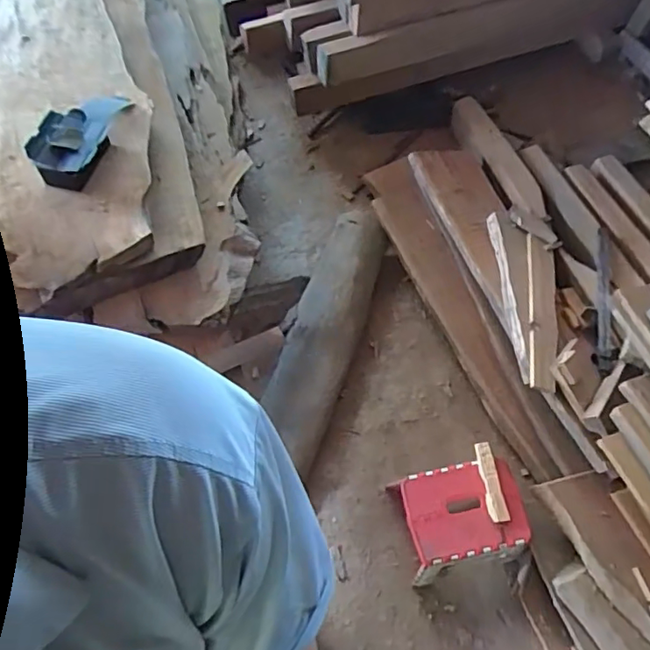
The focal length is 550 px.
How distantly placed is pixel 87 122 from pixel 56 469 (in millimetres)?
1385

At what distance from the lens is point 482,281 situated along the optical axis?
158.6 cm

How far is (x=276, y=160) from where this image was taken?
6.533 ft

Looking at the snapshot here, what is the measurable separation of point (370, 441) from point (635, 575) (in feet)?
2.29

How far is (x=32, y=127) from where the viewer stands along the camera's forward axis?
52.79 inches

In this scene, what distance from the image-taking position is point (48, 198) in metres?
1.34

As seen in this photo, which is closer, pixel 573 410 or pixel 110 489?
pixel 110 489

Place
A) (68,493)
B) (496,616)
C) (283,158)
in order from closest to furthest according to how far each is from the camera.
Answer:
(68,493) < (496,616) < (283,158)

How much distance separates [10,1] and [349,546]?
1.89 meters

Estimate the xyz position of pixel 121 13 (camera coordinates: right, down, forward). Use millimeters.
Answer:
(-670, -1024, 1807)

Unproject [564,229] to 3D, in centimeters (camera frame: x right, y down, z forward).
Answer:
(72.1, -28.6, 165.3)

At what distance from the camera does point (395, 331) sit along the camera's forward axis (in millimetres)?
1732

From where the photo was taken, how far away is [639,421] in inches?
48.34

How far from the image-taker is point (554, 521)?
52.04 inches

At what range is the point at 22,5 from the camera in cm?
167.7

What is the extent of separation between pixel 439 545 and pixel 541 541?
27.1 cm

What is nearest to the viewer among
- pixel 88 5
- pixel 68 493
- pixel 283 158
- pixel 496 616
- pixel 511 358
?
pixel 68 493

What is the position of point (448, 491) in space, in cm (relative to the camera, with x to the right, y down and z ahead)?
(29.2, 39.7, 130.5)

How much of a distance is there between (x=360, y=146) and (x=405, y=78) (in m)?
0.28

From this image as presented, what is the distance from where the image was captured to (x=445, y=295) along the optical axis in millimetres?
1685

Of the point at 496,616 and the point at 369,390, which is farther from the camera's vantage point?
the point at 369,390

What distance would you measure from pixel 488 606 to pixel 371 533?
1.084 feet

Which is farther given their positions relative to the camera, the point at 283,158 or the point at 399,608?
the point at 283,158
